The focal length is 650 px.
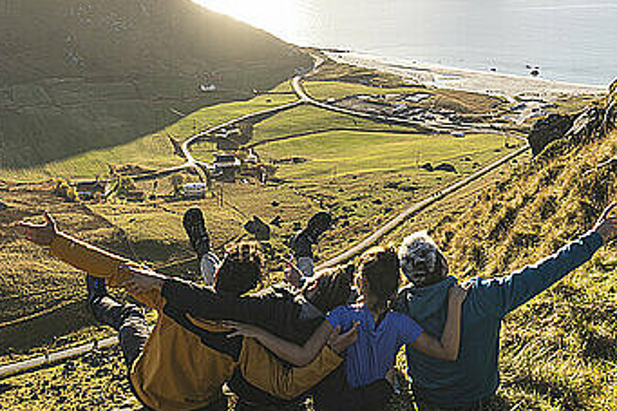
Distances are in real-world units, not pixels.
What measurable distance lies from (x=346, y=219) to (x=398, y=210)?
516cm

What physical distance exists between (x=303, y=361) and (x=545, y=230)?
1107 centimetres

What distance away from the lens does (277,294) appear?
7759 millimetres

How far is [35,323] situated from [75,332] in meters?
2.89

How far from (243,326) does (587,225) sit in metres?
10.7

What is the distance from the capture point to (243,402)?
894 centimetres

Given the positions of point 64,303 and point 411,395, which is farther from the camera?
point 64,303

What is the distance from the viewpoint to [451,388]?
25.5 ft

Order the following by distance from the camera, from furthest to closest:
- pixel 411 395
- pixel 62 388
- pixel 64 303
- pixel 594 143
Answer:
pixel 64 303 → pixel 62 388 → pixel 594 143 → pixel 411 395

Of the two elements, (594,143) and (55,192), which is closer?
(594,143)

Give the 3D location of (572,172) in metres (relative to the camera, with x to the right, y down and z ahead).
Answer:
(7.79, -0.96, 18.92)

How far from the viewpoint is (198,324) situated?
7790mm

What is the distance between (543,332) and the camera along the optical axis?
32.4 feet

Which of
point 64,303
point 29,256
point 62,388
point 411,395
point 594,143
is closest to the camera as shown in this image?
point 411,395

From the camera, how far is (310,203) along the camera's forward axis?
72306 millimetres

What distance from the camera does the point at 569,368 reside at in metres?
8.62

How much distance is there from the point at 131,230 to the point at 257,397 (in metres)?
53.9

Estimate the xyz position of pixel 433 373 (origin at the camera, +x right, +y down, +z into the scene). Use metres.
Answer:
(1.50, 2.02, 7.84)

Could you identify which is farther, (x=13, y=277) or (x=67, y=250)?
(x=13, y=277)

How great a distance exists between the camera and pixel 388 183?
74370mm

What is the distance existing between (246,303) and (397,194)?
208 ft

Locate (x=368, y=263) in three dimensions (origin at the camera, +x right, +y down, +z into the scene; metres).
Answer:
(0.69, 0.66, 7.44)

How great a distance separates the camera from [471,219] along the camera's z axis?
84.7 ft
